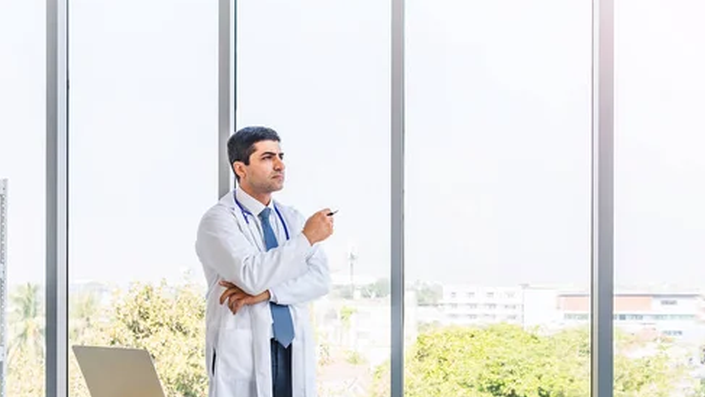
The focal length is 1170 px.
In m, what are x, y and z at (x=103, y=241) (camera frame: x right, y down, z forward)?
(-0.94, 0.16, 4.47)

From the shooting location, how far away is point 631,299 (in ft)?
14.1

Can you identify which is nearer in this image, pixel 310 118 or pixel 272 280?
pixel 272 280

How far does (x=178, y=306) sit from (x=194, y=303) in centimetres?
6

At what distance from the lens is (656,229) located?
4.32 metres

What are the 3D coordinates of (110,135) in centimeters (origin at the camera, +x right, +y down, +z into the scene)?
(-92, -24, 449)

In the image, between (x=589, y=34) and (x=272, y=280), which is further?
(x=589, y=34)

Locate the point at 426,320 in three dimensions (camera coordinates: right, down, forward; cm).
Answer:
(27, 45, 432)

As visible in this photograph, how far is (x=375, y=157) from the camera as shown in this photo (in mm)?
4364

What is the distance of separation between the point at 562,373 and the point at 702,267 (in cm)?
64

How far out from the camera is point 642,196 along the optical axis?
14.2 feet

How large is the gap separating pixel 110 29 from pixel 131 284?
0.98 m

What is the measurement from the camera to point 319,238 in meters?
3.79

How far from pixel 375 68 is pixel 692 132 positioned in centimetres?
120

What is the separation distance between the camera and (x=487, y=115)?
4372 millimetres

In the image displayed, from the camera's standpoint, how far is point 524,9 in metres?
4.41

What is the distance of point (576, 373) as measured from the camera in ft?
14.1

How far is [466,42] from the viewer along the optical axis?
440cm

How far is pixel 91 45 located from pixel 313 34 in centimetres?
86

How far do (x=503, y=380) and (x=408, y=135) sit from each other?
97 cm
